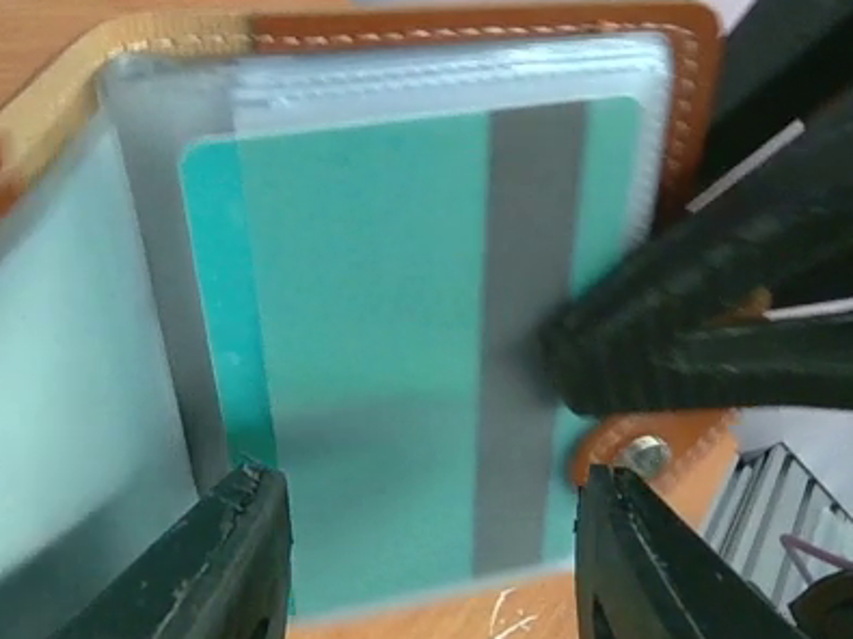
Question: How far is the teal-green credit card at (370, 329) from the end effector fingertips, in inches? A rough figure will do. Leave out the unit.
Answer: 1

